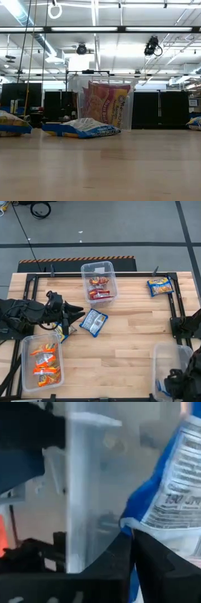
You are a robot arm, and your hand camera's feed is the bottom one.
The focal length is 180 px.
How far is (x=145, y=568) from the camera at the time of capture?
7.5 cm

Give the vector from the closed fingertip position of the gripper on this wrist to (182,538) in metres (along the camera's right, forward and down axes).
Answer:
(0.032, 0.001, 0.004)

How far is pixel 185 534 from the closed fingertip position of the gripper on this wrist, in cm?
3.3

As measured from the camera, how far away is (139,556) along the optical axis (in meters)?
0.084

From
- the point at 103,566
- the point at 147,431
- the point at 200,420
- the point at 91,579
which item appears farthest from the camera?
the point at 147,431

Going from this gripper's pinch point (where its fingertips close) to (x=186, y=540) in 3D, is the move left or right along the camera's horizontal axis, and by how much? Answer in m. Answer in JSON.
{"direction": "right", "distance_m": 0.035}

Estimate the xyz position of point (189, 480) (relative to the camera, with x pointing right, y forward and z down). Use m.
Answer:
(0.049, 0.095, -0.012)

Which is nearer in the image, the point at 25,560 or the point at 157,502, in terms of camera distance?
the point at 157,502

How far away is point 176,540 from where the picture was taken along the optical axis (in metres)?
0.108

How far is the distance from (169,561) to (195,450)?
0.059 meters

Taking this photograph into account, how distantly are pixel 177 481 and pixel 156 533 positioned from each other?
0.031 metres

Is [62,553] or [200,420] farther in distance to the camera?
[62,553]

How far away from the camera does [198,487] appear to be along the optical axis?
0.322ft

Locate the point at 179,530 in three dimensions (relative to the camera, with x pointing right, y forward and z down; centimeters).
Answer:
(4.7, 10.5, 1.7)

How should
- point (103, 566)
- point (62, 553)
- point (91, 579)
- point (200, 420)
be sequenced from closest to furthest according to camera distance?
1. point (91, 579)
2. point (103, 566)
3. point (200, 420)
4. point (62, 553)

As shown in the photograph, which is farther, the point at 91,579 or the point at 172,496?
the point at 172,496

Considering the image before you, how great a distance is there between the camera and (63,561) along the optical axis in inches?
11.90

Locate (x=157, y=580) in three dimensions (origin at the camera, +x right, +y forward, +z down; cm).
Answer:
(2.0, 6.1, 2.7)

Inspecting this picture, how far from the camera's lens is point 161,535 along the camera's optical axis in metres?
0.102

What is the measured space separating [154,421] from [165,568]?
17.3 cm

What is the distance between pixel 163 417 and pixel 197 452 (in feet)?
0.369

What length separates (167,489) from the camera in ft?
0.308

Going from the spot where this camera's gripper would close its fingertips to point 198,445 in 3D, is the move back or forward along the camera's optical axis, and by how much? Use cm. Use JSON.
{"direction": "back", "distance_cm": 1.9}

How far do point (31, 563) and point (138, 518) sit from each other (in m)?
0.276

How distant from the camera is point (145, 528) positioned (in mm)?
98

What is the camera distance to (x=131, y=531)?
9.8cm

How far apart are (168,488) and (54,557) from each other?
10.54 inches
